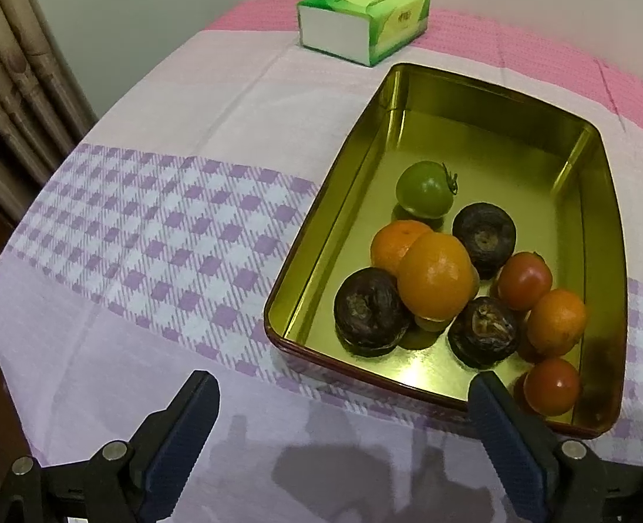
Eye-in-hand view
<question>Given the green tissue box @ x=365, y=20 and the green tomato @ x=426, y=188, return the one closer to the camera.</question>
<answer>the green tomato</answer>
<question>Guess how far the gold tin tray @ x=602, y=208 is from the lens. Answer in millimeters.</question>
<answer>189 millimetres</answer>
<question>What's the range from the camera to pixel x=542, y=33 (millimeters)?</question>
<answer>373 millimetres</answer>
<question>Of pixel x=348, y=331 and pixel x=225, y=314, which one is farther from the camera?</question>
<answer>pixel x=225, y=314</answer>
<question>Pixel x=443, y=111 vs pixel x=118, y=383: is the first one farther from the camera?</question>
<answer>yes</answer>
